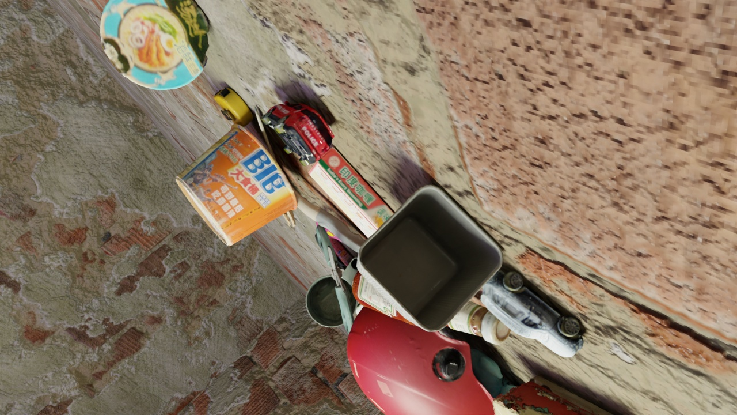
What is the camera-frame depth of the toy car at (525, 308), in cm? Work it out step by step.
Edge pixels: (487, 281), (576, 352)
Actual span across the view ≈ 9.3 cm
Apparent span = √((576 - 487)² + (352 - 281)²) = 114 px
Focal length ≈ 530 px
Distance = focal length × actual span / apparent span = 530 × 9.3 / 114 = 43.2 cm
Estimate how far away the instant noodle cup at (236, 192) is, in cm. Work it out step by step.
Edge pixels: (232, 126), (295, 210)
Actual span across the view ≈ 14.8 cm
Apparent span = √((295 - 232)² + (210 - 126)²) = 105 px
Distance = focal length × actual span / apparent span = 530 × 14.8 / 105 = 74.7 cm
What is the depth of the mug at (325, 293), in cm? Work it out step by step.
Edge pixels: (355, 268), (317, 323)
Actual span across the view ≈ 11.3 cm
Apparent span = √((355 - 317)² + (323 - 268)²) = 67 px
Distance = focal length × actual span / apparent span = 530 × 11.3 / 67 = 89.4 cm
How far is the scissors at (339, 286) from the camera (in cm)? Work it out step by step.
Edge pixels: (318, 225), (350, 329)
Actual span across the view ≈ 16.4 cm
Apparent span = √((350 - 318)² + (329 - 225)²) = 109 px
Distance = focal length × actual span / apparent span = 530 × 16.4 / 109 = 79.7 cm
